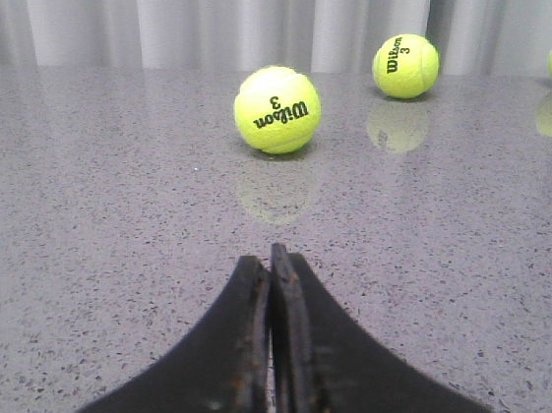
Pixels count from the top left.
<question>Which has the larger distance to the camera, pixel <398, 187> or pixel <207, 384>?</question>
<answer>Pixel <398, 187> is the farther one.</answer>
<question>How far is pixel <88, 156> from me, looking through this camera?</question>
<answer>Around 37 centimetres.</answer>
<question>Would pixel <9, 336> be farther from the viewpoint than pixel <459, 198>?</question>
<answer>No</answer>
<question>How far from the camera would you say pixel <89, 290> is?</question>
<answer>About 23 centimetres.</answer>
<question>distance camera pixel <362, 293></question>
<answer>23 centimetres.</answer>
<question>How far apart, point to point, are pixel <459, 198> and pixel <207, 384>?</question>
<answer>Looks like 29 centimetres.</answer>
